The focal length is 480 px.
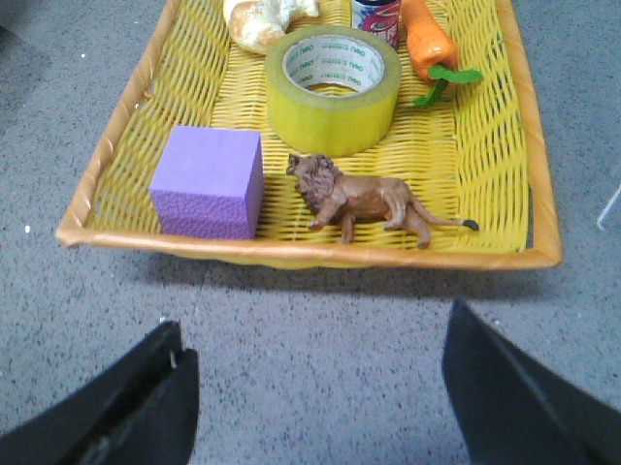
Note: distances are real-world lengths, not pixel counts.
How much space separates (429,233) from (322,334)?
0.320ft

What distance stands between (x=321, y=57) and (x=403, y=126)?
0.094 m

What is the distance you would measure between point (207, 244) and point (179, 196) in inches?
1.71

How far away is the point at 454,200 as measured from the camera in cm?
35.9

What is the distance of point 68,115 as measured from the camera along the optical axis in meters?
0.449

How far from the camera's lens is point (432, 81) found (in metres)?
0.426

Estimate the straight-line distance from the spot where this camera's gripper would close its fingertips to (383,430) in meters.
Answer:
0.186

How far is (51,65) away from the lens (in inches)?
19.56

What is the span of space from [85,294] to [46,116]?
20.7 centimetres

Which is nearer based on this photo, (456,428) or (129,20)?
(456,428)

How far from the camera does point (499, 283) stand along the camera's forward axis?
1.072ft

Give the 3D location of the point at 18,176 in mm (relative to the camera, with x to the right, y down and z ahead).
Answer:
(-242, -37, 404)

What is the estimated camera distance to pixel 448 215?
351 millimetres

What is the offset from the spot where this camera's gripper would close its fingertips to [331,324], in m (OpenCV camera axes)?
(0.013, 0.036, 0.198)

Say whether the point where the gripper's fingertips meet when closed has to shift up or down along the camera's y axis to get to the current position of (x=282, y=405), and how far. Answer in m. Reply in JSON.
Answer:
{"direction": "down", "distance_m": 0.078}

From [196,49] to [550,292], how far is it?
0.355 metres

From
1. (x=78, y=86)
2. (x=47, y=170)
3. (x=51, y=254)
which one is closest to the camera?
(x=51, y=254)

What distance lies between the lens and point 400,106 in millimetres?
427

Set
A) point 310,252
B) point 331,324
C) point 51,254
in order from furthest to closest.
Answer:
point 51,254 > point 331,324 > point 310,252

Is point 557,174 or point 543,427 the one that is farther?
point 557,174

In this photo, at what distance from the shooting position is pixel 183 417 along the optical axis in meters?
0.109

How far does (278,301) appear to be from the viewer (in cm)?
32.5

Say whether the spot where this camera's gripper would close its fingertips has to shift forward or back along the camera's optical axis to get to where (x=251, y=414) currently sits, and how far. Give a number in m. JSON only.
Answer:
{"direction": "forward", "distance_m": 0.166}

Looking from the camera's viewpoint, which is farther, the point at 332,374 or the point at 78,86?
the point at 78,86

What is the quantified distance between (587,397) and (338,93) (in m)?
0.395

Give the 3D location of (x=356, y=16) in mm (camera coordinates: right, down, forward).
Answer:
(44, -183, 430)

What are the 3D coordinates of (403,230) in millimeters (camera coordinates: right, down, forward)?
(69, 6, 342)
